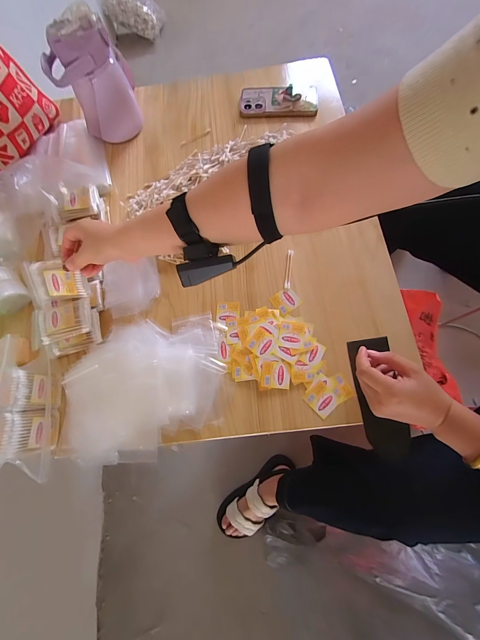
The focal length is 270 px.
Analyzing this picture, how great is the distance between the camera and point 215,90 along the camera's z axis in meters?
0.599

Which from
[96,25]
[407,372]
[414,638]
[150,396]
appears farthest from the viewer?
[414,638]

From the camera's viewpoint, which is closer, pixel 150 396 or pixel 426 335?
pixel 150 396

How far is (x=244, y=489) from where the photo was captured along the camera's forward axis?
0.796 meters

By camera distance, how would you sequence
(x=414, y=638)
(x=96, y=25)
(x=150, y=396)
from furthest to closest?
(x=414, y=638), (x=96, y=25), (x=150, y=396)

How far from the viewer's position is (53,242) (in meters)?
0.471

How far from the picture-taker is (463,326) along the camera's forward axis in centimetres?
87.2

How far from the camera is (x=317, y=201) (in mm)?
243

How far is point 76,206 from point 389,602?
1174mm

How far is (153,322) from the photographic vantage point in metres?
0.451

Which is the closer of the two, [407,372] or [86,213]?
[407,372]

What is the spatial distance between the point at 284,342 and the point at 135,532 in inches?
32.15

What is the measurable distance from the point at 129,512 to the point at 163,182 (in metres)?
0.922

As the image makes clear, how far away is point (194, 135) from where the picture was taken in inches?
22.18

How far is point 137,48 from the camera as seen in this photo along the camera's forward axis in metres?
1.681

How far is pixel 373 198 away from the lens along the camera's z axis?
22.9cm

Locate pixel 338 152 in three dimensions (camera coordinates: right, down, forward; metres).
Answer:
(0.079, -0.135, 0.214)

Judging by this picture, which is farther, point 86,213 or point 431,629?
point 431,629

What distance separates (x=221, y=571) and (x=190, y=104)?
4.004 feet

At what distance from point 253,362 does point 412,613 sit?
0.855 meters

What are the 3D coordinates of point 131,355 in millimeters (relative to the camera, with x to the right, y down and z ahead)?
(-159, 53, 391)

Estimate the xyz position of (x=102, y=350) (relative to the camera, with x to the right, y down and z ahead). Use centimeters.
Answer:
(-20.9, 4.6, 40.7)

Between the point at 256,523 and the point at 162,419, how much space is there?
0.567m
